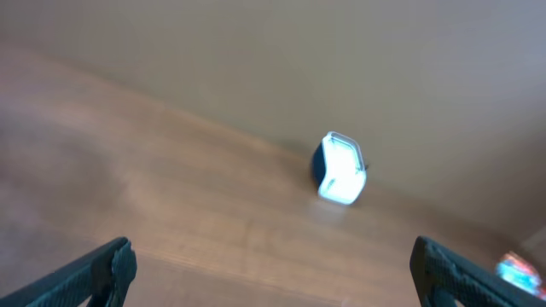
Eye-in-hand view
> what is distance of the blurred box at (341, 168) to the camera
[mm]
549 millimeters.
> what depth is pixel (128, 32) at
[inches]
20.9 inches.
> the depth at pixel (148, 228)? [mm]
309 millimeters.
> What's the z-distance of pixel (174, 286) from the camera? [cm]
26.8 centimeters.
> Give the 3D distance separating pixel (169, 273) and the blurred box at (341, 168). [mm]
374 millimeters.
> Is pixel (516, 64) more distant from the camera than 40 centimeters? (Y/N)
Y.
